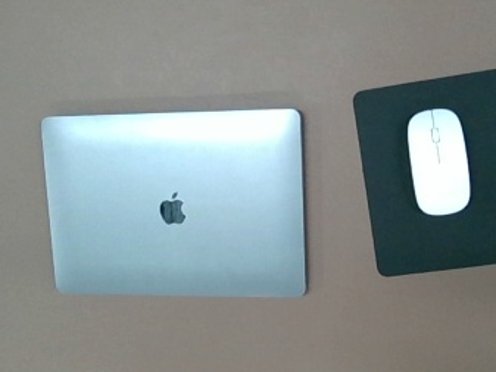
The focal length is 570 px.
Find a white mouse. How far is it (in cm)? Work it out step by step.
Pixel: (434, 130)
Edge pixels: (431, 109), (446, 213)
Span in pixels = √((446 - 431)² + (213 - 109)²) = 105 px
True span ≈ 11.2 cm
Depth = focal length · true span / span in pixels = 570 · 11.2 / 105 = 60.8 cm
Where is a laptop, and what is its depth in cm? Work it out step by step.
Pixel: (172, 203)
Edge pixels: (49, 208), (302, 202)
Span in pixels = √((302 - 49)² + (208 - 202)²) = 253 px
True span ≈ 30.3 cm
Depth = focal length · true span / span in pixels = 570 · 30.3 / 253 = 68.3 cm
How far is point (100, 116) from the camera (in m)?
0.651
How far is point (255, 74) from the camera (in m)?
0.632
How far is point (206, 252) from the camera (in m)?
0.657
